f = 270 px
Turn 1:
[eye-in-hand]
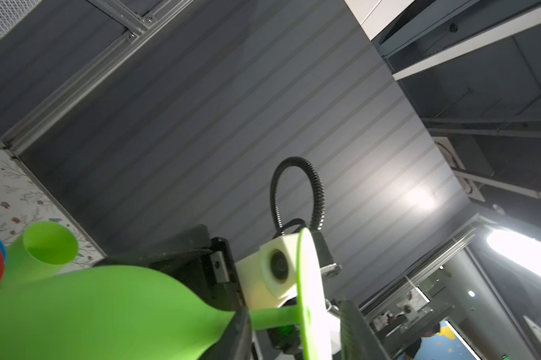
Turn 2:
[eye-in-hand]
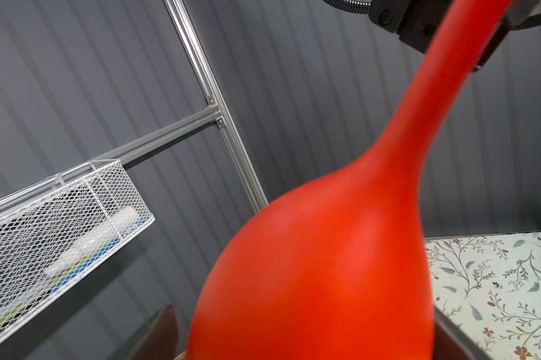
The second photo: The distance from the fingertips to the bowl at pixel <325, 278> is 2 inches.
